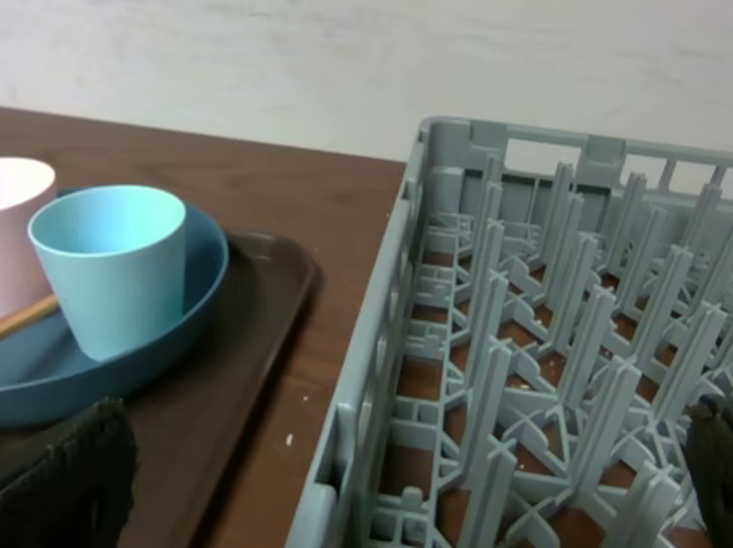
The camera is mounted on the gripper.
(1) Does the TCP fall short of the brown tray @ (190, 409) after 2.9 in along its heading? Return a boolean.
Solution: true
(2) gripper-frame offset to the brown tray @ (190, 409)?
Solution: It's 11.4 cm to the left, 13.8 cm down and 16.6 cm forward in the gripper's frame.
